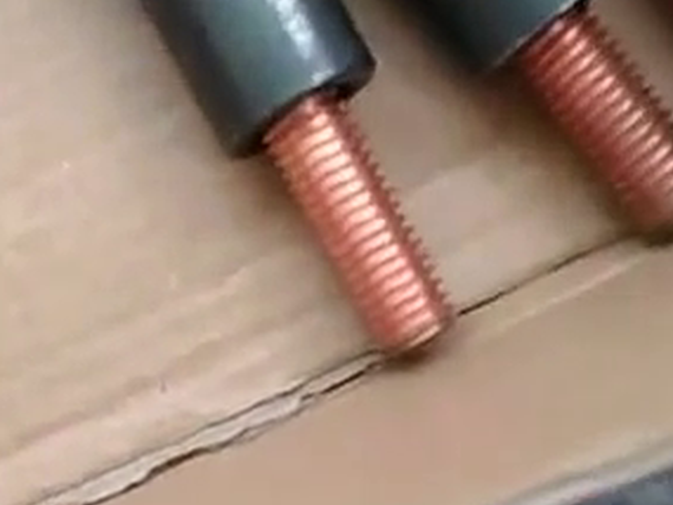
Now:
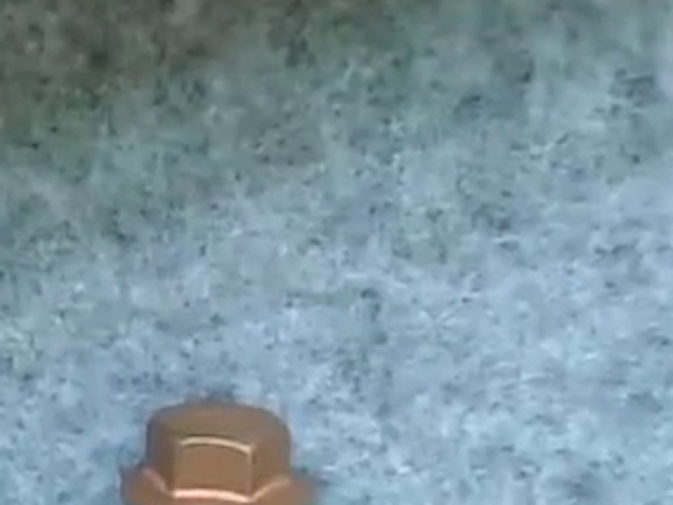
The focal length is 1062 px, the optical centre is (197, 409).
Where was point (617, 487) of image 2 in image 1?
out of view
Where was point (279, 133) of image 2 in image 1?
out of view
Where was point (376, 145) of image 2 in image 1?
out of view
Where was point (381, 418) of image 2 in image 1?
out of view
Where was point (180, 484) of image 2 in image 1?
out of view
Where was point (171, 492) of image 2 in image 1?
out of view
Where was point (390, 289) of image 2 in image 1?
out of view
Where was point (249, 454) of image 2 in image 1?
out of view
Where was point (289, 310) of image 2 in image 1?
out of view
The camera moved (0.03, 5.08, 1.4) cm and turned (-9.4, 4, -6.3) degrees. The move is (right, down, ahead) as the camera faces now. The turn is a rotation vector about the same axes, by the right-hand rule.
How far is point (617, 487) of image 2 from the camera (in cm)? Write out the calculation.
Match in image 1: out of view, so can't triangulate
Depth ≈ 12.2 cm
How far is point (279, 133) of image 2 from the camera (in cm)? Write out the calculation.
Match in image 1: out of view, so can't triangulate
Depth ≈ 11.4 cm
